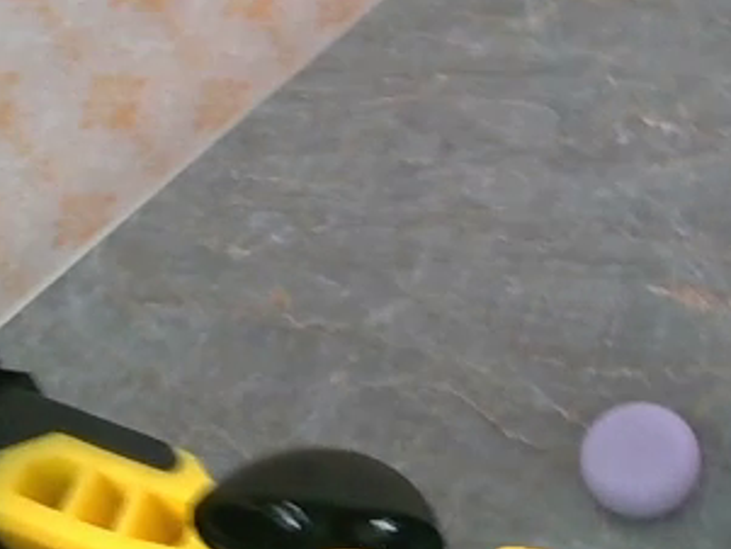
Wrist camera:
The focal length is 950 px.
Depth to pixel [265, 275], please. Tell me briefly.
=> Estimated at 58.4 cm.
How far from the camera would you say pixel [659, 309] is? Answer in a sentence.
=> That's 45.1 cm.
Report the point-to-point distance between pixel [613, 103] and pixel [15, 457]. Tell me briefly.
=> approx 45.0 cm
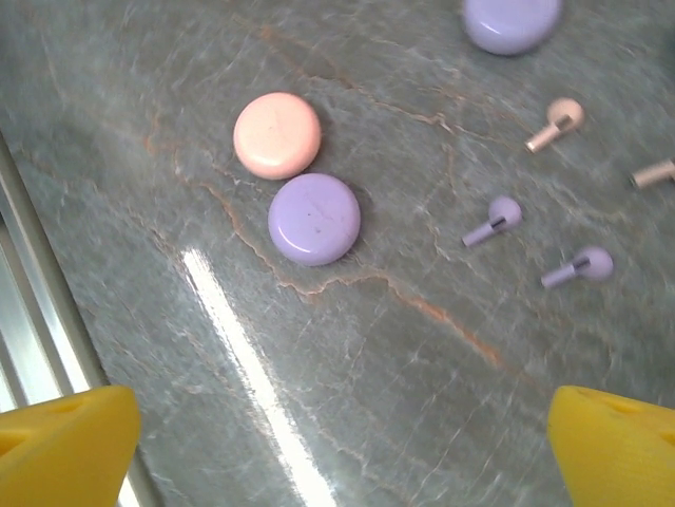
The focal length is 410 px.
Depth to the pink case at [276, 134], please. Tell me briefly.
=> Estimated at 22.4 cm.
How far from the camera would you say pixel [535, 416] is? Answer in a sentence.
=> That's 19.8 cm.
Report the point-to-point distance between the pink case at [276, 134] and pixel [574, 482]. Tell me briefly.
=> approx 19.7 cm
